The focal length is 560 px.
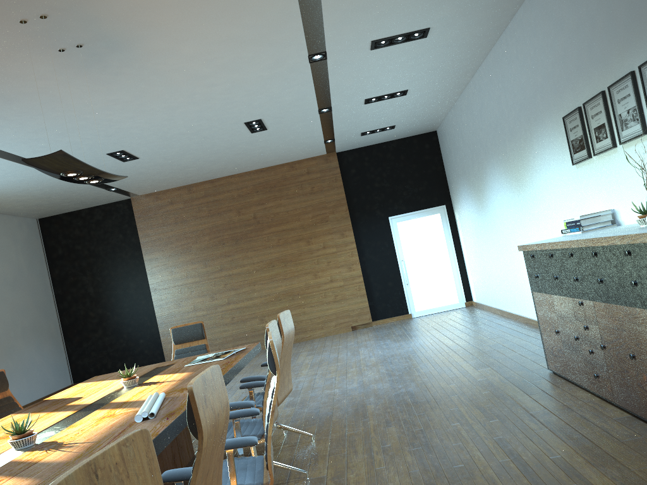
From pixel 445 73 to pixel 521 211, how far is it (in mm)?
2209

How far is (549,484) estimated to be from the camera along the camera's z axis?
305cm

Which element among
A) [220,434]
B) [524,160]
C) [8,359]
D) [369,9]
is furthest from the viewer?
[8,359]

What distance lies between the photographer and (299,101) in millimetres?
7659

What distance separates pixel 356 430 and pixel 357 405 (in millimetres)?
828

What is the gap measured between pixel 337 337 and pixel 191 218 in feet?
12.9

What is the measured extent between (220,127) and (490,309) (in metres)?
5.66

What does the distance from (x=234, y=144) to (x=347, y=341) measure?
4000 mm

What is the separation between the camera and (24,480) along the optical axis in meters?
2.36

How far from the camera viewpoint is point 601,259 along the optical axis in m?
3.73

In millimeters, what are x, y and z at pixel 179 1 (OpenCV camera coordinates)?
(-1138, -2113, 4431)

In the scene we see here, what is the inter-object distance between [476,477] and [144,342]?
32.1 feet

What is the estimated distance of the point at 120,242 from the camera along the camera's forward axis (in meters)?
11.9

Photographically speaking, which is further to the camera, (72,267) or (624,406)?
(72,267)

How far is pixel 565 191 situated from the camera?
5874 mm

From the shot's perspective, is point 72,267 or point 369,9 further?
point 72,267

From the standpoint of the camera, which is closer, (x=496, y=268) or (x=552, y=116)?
(x=552, y=116)

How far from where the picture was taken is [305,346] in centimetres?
1083

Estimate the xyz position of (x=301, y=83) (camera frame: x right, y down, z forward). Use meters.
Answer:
(-0.28, -2.30, 6.94)

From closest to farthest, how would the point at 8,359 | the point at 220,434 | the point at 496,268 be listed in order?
the point at 220,434 → the point at 496,268 → the point at 8,359

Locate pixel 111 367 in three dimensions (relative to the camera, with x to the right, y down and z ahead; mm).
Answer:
(-4525, 2125, 11949)

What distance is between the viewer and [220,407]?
217 centimetres

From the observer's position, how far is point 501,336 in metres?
7.56
